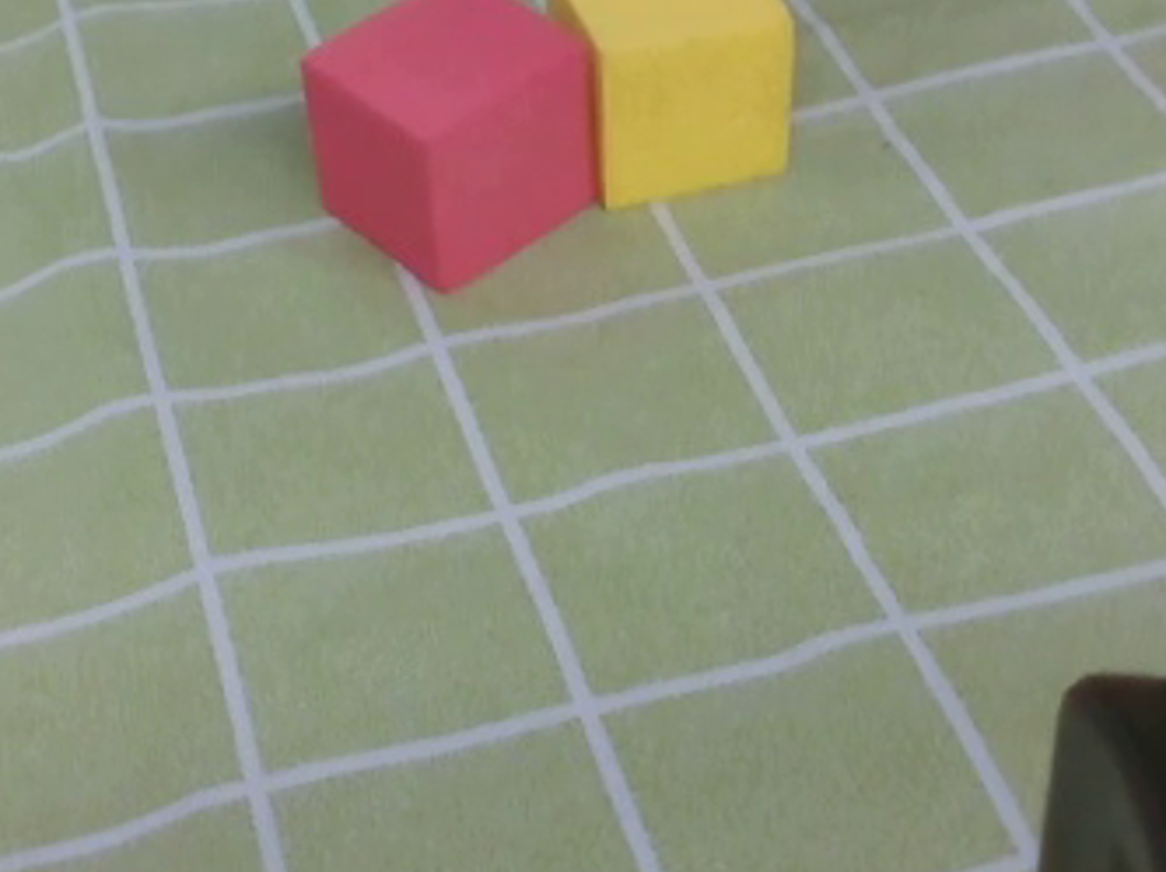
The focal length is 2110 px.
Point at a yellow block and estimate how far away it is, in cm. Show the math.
Pixel: (670, 57)
Edges: (594, 78), (792, 32)
Span in pixels = √((792 − 594)² + (78 − 32)²) = 203 px
Physical span ≈ 3.8 cm
Distance from the camera = focal length × physical span / span in pixels = 2110 × 3.8 / 203 = 39.5 cm
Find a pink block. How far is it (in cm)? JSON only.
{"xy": [449, 124], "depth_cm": 37.3}
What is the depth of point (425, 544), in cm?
34.7
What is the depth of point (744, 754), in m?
0.31
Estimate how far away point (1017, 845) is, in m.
0.30
